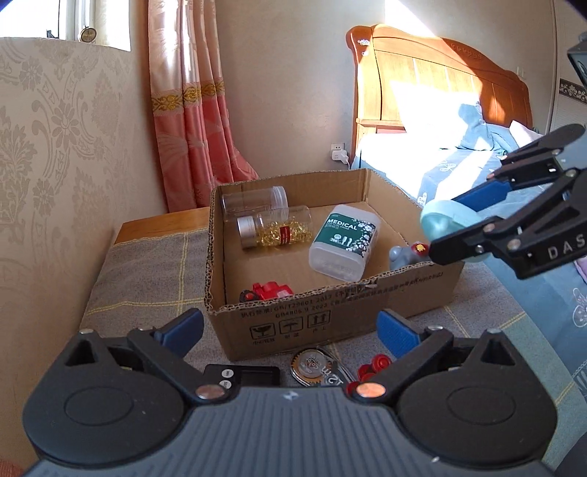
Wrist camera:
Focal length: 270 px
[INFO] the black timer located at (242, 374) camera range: 22.0 cm.
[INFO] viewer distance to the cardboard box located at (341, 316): 23.2 cm.
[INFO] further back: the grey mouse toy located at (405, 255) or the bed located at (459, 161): The bed.
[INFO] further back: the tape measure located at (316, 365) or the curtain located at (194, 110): The curtain.
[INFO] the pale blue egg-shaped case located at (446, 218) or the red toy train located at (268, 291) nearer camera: The pale blue egg-shaped case.
